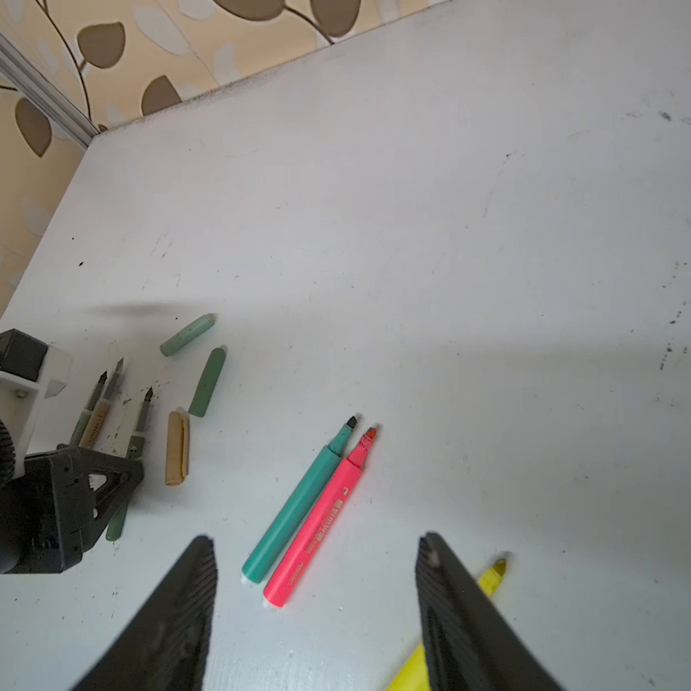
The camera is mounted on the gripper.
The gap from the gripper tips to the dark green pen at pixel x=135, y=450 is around 0.305 m.
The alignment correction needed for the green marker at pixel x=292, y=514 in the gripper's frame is 0.014 m left and 0.128 m down.
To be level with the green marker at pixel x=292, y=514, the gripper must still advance 0.122 m.
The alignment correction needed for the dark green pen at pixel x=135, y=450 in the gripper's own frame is 0.162 m left and 0.153 m down.
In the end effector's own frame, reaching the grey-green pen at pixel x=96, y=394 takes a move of 0.231 m left, 0.146 m down and 0.279 m forward.
